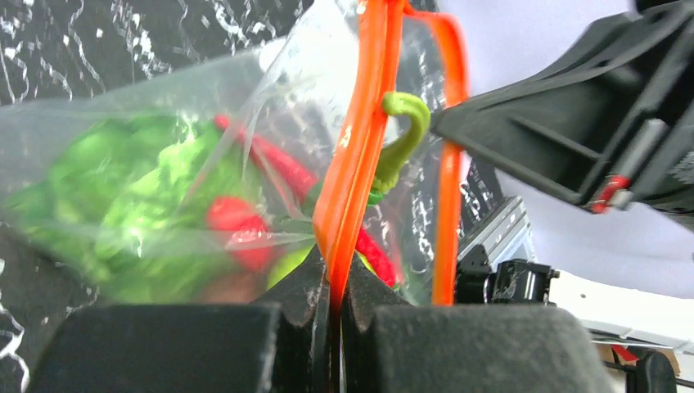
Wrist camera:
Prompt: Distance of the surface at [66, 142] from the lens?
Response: 11.2 inches

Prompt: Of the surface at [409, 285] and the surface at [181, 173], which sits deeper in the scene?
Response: the surface at [409, 285]

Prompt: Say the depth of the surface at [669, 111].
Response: 6.6 inches

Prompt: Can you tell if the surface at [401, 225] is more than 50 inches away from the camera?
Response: no

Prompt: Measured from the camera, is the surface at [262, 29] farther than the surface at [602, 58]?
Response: yes

